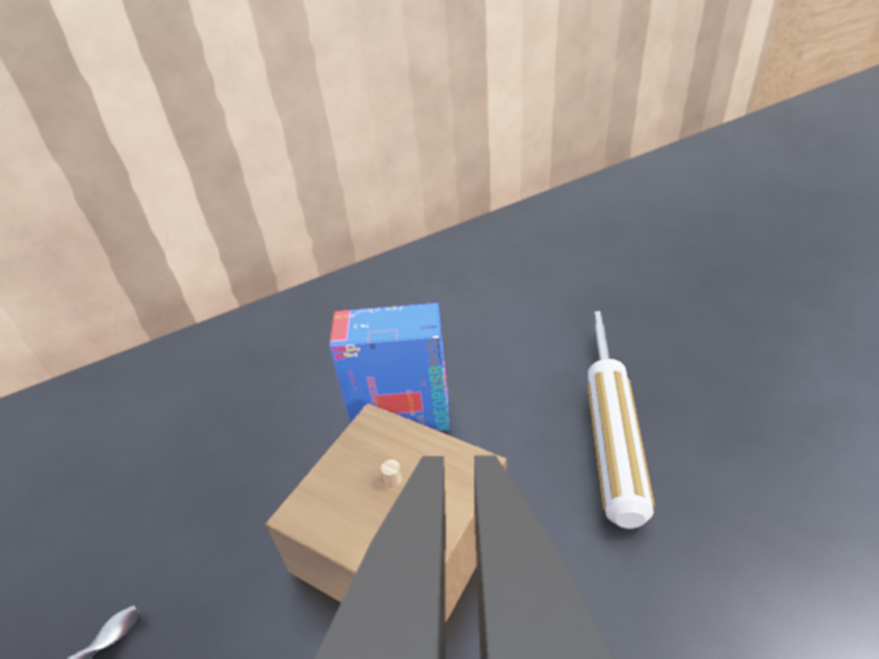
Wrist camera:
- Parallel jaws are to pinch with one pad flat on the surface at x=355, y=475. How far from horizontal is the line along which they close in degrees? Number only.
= 90
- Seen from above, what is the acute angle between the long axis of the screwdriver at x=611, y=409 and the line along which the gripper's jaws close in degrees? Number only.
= 85
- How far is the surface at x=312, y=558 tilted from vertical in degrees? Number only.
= 1
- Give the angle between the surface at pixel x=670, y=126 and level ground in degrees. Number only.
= 90
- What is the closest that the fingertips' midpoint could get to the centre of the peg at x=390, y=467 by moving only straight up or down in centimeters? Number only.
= 5
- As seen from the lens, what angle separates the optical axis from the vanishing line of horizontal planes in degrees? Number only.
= 41
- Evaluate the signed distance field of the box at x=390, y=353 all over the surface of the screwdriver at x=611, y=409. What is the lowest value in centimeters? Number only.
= 6
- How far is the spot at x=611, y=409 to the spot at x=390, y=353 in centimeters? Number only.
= 10
